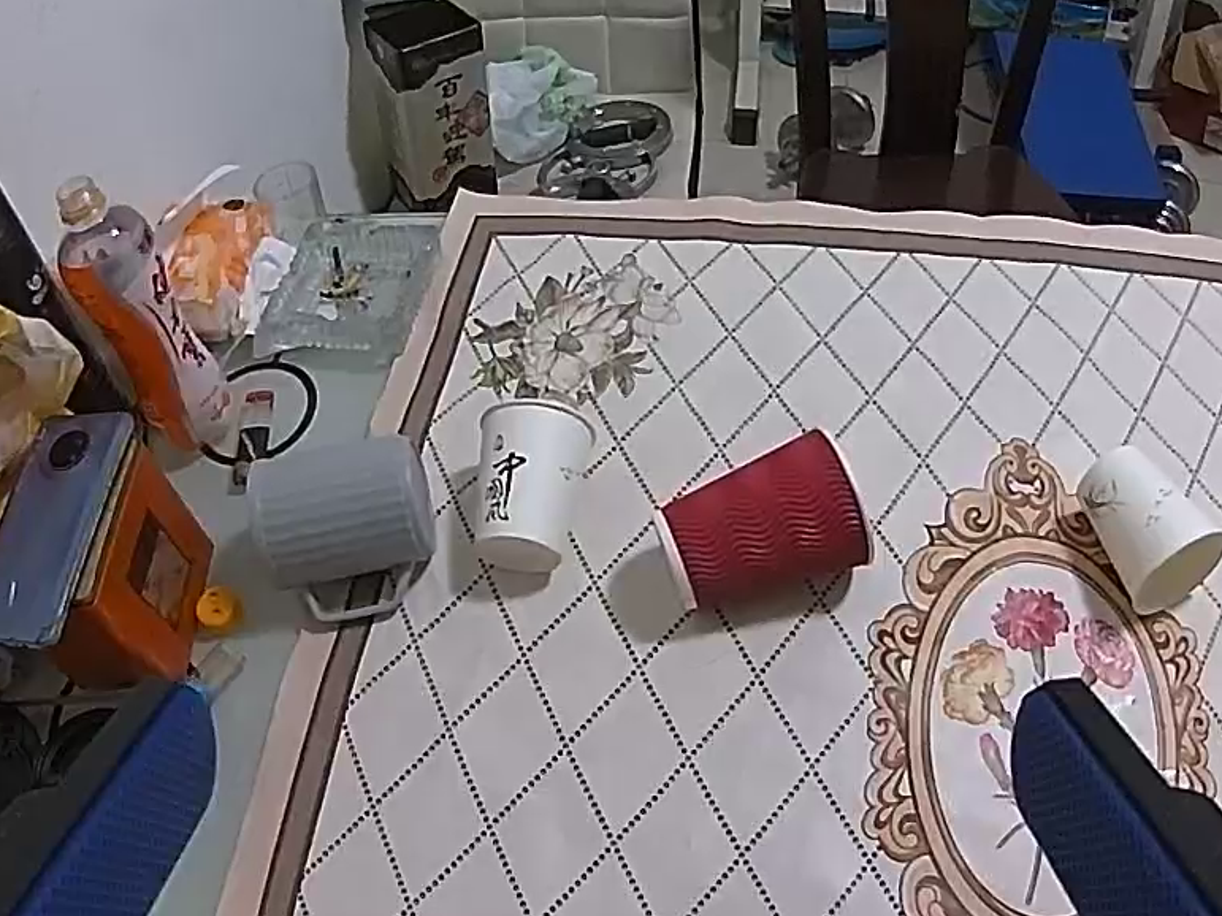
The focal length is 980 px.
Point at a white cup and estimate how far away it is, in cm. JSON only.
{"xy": [530, 484], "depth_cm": 56.9}
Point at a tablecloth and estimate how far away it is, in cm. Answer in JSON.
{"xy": [601, 832], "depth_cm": 48.4}
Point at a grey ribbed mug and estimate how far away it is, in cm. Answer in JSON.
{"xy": [343, 511], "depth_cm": 54.9}
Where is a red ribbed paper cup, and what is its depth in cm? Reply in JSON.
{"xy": [763, 542], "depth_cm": 52.6}
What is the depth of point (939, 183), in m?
1.356
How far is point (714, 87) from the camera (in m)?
2.206
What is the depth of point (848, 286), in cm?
73.3
